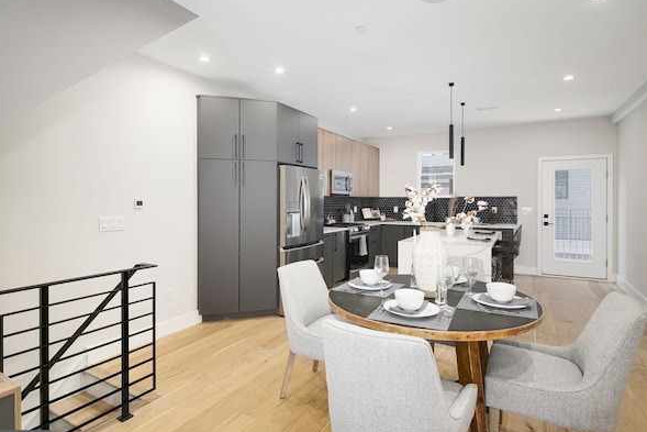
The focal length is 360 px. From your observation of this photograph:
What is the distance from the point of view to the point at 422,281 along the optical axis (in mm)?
2046

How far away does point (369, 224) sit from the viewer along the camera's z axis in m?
6.48

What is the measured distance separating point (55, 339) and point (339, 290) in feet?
7.10

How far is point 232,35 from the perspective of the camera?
2925mm

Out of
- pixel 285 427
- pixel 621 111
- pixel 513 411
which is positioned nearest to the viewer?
pixel 513 411

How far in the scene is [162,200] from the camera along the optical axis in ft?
11.3

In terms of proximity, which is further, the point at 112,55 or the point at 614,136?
the point at 614,136

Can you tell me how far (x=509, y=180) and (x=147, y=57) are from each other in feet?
19.0

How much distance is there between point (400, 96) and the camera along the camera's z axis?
4590mm

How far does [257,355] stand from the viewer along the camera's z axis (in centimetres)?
303

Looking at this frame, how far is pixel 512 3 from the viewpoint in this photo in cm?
245

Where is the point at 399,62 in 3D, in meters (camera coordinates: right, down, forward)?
(0.73, -1.47, 3.48)

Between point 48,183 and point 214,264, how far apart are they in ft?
5.35

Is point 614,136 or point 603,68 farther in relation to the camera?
point 614,136

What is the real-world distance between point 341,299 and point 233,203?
7.24 feet

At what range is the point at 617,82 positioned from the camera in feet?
13.1

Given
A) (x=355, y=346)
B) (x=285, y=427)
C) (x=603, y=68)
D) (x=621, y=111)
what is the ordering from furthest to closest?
(x=621, y=111), (x=603, y=68), (x=285, y=427), (x=355, y=346)

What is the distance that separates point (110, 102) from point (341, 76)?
2202 millimetres

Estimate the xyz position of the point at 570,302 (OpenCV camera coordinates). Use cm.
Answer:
(312, 110, 452)

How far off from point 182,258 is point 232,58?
6.57ft

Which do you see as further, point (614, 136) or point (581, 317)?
point (614, 136)

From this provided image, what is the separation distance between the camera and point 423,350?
3.52 feet

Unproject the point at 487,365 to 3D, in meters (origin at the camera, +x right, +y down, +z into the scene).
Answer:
(0.81, 0.74, 1.76)
